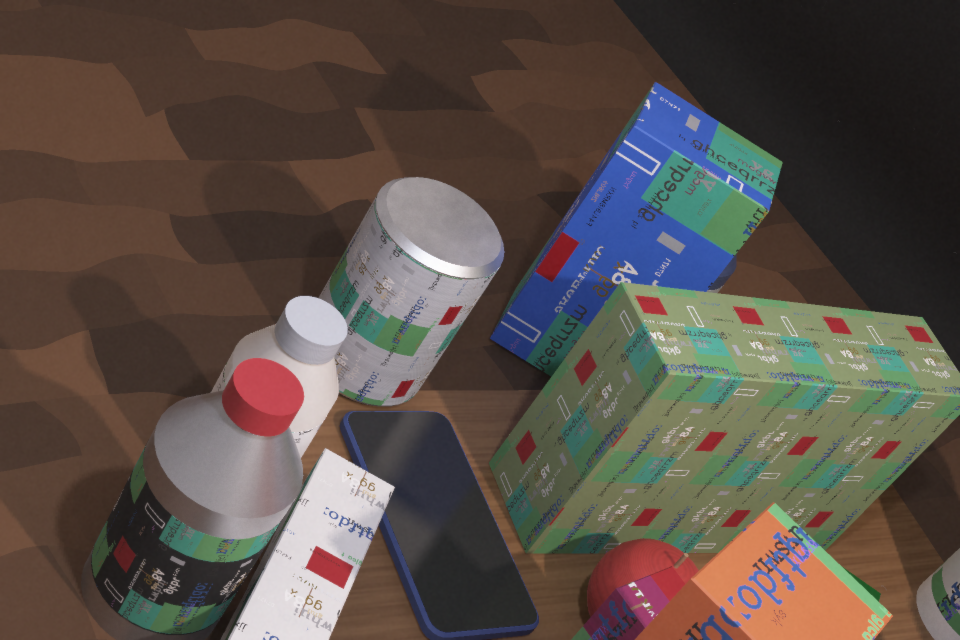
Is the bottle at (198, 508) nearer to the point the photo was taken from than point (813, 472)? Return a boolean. True
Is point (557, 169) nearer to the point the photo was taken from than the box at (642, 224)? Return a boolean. False
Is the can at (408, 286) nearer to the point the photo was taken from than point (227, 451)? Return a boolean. False
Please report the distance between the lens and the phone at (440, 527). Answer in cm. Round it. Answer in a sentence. Its depth is about 80cm.
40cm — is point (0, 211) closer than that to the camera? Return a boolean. False
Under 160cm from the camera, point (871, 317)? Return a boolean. True
